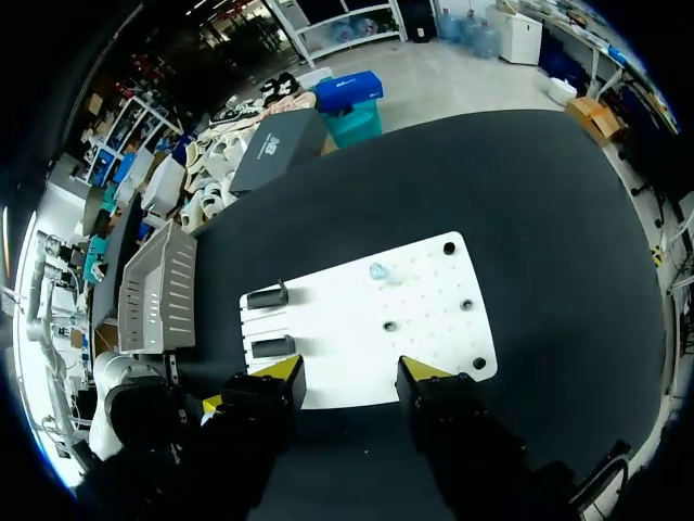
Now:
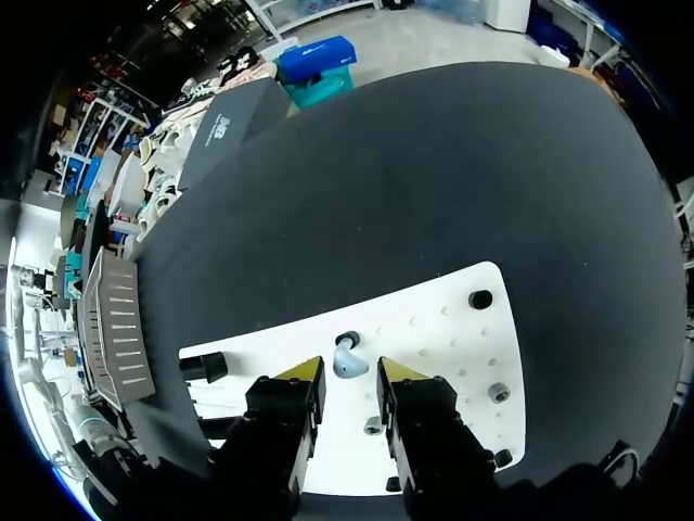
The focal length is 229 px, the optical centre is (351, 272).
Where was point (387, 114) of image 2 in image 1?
[403, 152]
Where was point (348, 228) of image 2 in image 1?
[378, 214]
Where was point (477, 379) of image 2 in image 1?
[451, 295]
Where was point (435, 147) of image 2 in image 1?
[429, 172]
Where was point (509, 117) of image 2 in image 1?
[478, 152]
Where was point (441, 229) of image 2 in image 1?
[429, 216]
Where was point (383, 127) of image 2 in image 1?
[400, 160]
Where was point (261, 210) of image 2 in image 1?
[325, 203]
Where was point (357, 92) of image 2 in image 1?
[386, 138]
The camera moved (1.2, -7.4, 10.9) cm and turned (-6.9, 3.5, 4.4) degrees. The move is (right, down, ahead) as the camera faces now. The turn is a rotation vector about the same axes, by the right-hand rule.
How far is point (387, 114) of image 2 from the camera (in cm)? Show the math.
Same point in image 1: (403, 152)
Lens distortion: too large to triangulate
Estimated depth ≈ 15.4 cm
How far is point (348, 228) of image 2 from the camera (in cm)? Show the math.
Same point in image 1: (378, 214)
Lens distortion: small
Without the rotation = (378, 214) rotated by (6.9, -3.5, -4.4) degrees = (359, 183)
Parallax in y = 183 − 228 = -45 px
Pixels from centre = 183 − 272 = -89 px
Depth = (focal length × move down − pixels from centre × move ahead) ÷ parallax = (229 × (-7.4) − (-89) × 10.9) ÷ (-45) = (-1694.6 − (-970.1)) ÷ (-45) = -724.5 ÷ (-45) = 16.1 cm
